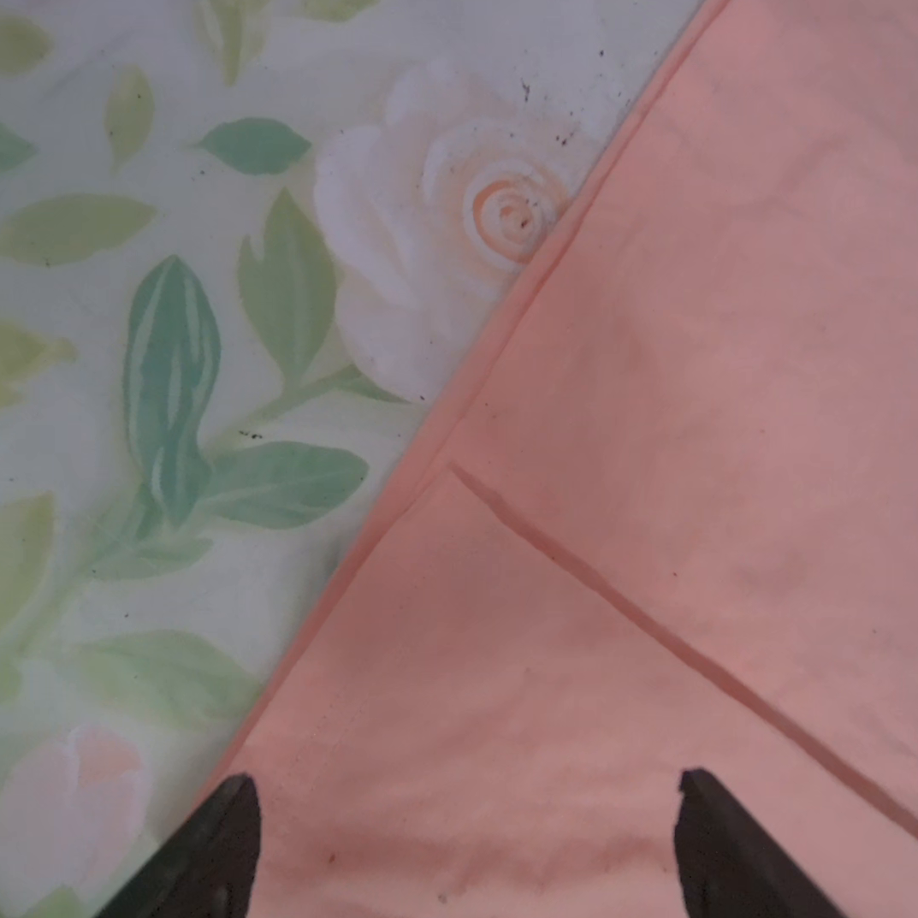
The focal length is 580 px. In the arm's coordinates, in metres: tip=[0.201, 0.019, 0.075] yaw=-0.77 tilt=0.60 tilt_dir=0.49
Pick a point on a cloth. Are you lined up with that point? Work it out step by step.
Cloth: at (882, 392)
Going straight down, the gripper lands at: (419, 708)
Error right in the image ≈ 0.156 m
Error up in the image ≈ 0.087 m
Image right, in the arm's axes = (cos(yaw), sin(yaw)) = (cos(-0.77), sin(-0.77)) = (0.718, -0.696)
Image up, in the arm's axes = (-sin(yaw), cos(yaw)) = (0.696, 0.718)
Move = error right * image right + error up * image up = 0.156 * (0.718, -0.696) + 0.087 * (0.696, 0.718) = (0.173, -0.046) m
Goal = tip + move = (0.201, 0.019) + (0.173, -0.046) = (0.374, -0.027) m
Length of the move = sqrt(0.173^2 + (-0.046)^2) = 0.179 m
Lined up (within 0.02 m)? 0.179 >= 0.02, so no
